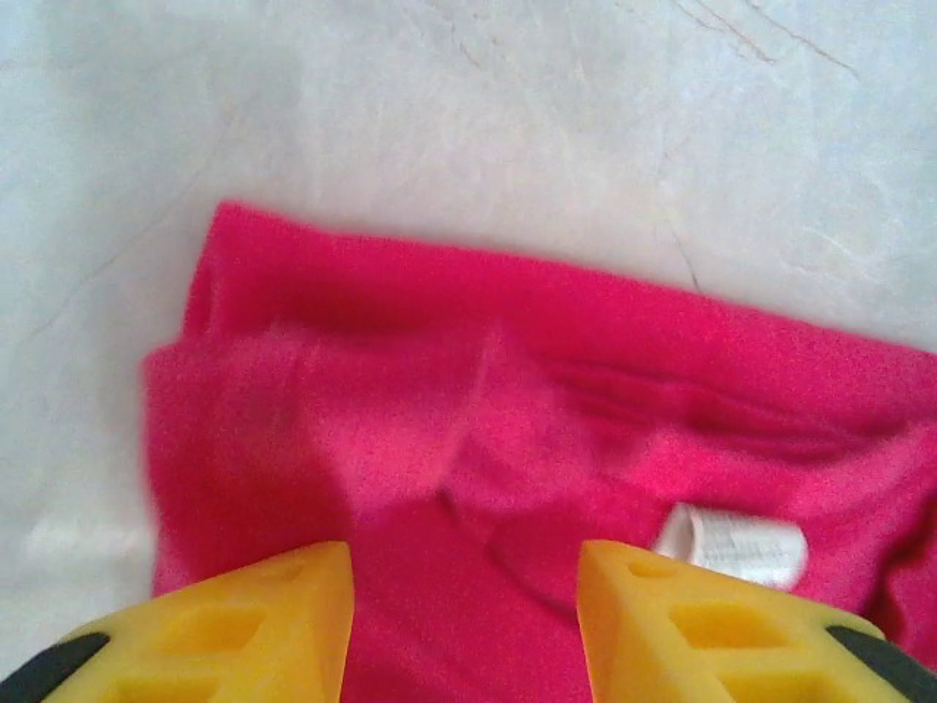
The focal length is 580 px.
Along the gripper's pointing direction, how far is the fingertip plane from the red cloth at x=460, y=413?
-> 0.8 in
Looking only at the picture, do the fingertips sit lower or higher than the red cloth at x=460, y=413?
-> lower
